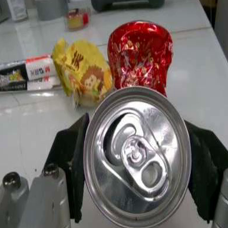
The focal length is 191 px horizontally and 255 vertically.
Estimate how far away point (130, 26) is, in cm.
13.5
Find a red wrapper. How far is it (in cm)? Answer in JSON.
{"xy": [140, 52], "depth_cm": 13.2}
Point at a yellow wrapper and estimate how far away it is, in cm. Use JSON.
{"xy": [82, 72], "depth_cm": 23.0}
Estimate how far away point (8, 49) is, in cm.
43.0
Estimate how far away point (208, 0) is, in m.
1.665
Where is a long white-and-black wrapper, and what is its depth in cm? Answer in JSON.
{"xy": [0, 80], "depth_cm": 26.8}
